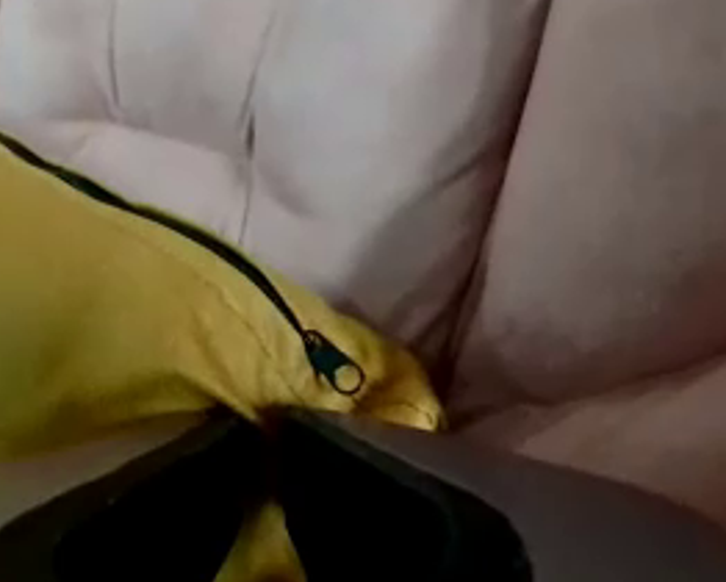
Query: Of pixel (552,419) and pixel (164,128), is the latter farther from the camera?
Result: Yes.
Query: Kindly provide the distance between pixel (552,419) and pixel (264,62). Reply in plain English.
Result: About 0.167 m.
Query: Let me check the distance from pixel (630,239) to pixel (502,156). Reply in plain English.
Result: Looks like 0.057 m.
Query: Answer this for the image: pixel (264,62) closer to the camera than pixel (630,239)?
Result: No.
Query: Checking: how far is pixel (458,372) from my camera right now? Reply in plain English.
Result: Its depth is about 0.155 m.
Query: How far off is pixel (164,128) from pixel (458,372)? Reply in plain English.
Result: It comes to 0.194 m.
